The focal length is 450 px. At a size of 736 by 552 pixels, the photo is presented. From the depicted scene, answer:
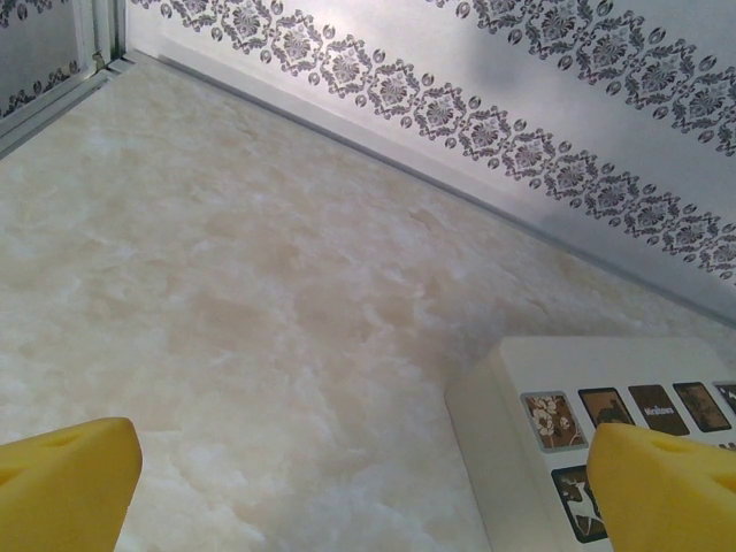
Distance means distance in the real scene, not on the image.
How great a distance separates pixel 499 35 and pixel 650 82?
0.538 ft

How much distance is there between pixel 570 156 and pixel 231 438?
0.480m

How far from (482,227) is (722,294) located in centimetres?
37.9

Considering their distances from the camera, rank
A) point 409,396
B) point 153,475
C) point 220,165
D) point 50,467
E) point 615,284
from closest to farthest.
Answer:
point 50,467
point 153,475
point 409,396
point 220,165
point 615,284

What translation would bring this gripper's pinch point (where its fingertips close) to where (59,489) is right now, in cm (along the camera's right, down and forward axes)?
(-4.9, -0.1, -2.2)

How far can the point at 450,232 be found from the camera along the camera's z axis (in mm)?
514

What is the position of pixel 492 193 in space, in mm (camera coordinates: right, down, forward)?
(171, -111, 586)

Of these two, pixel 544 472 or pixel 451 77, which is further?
pixel 451 77

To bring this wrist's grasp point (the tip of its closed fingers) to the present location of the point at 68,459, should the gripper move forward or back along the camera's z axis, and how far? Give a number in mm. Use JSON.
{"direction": "back", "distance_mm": 20}

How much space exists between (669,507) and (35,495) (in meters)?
0.098

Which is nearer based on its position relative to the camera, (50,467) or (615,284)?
(50,467)

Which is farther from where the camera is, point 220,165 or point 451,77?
point 451,77

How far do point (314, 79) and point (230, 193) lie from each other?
194 mm

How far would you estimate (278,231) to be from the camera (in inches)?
16.65

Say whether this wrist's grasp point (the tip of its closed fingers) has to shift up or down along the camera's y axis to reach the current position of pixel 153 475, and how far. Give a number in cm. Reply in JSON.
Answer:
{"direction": "down", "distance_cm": 8.3}

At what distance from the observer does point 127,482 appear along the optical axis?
91mm

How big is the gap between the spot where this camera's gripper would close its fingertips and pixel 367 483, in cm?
24.2

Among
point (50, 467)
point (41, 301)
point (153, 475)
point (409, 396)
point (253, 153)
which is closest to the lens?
point (50, 467)

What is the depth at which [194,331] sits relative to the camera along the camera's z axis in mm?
333

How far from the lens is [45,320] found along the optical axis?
0.300 meters

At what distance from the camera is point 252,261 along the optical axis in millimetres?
391

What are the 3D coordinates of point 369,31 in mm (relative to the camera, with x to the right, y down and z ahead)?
(10, -266, 481)

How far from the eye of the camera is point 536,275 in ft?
1.716

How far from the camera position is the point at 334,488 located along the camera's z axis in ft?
0.987

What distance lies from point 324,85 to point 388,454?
0.415 metres

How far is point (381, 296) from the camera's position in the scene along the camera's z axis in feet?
1.377

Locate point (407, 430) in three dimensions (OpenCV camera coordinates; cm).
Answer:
(3.6, 11.5, 34.5)
